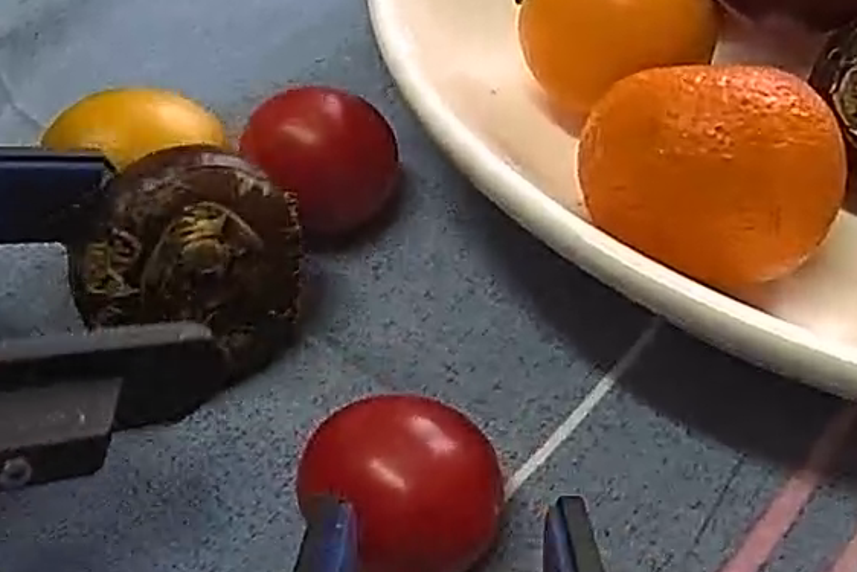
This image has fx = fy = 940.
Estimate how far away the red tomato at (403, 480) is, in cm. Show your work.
Actual span ~ 3.0 cm
Opposite edges: (347, 404), (470, 571)
Span in the image = sqrt((470 - 347)**2 + (571 - 404)**2) = 207 px
Depth = focal length * actual span / span in the image = 940 * 3.0 / 207 = 13.6 cm
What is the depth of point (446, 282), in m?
0.179
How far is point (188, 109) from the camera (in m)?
0.179
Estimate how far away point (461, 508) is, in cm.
13.0
